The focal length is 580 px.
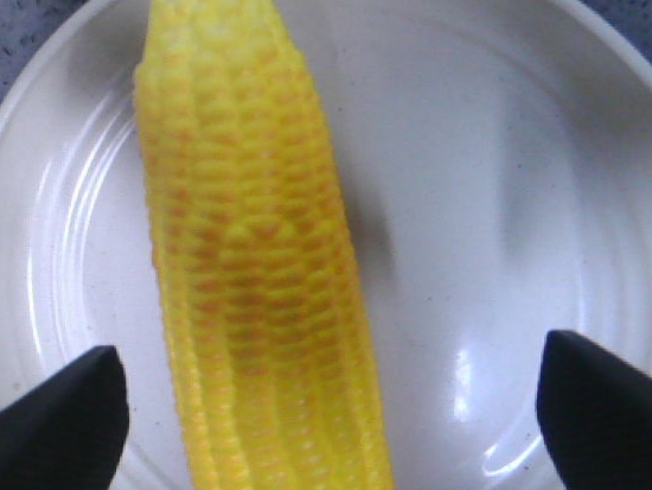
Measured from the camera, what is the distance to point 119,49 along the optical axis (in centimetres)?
14.2

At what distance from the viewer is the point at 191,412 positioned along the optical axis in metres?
0.124

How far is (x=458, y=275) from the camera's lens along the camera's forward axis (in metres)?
0.151

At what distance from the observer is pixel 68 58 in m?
0.143

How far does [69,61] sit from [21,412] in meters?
0.090

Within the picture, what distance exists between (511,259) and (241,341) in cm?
7.2

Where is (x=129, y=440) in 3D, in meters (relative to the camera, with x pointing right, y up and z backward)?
(-0.059, -0.059, -0.180)

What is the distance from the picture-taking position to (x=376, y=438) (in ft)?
0.422

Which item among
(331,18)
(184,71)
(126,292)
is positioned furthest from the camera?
(126,292)

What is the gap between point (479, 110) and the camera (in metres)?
0.140

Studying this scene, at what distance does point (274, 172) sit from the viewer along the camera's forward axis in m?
0.110

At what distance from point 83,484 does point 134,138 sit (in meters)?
0.091

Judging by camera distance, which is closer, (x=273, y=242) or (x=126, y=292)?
(x=273, y=242)

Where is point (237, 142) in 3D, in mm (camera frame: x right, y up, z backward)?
(-16, 19, -107)

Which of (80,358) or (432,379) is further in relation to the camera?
(432,379)

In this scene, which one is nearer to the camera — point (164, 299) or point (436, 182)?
point (164, 299)

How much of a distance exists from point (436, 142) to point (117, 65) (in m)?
0.081

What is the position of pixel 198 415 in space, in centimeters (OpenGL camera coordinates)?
(-2.6, -3.5, -12.3)

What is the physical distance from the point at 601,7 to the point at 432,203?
0.195 feet

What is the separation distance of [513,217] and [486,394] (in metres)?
0.048

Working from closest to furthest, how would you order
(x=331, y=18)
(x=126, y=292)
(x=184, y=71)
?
(x=184, y=71) → (x=331, y=18) → (x=126, y=292)

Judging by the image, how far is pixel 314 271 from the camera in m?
0.115

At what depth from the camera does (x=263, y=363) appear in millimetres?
117
